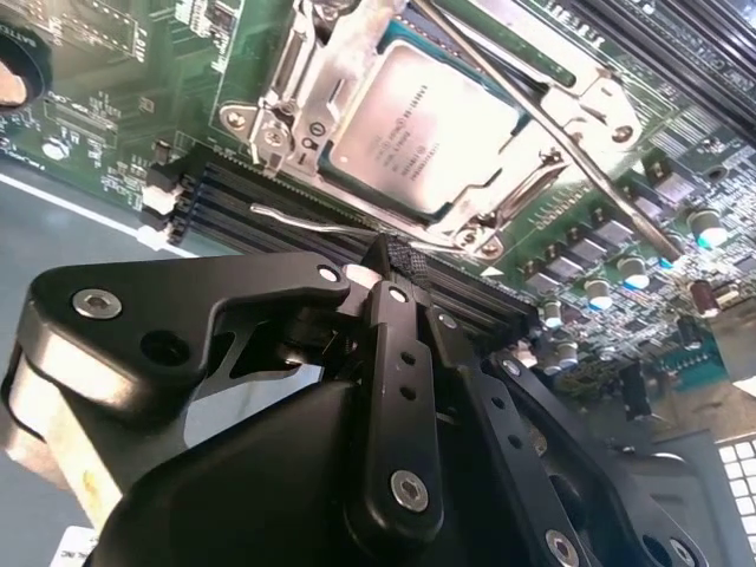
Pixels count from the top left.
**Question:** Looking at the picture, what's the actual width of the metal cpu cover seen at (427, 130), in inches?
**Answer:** 1.7 inches

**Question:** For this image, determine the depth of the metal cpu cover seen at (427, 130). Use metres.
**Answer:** 0.124 metres

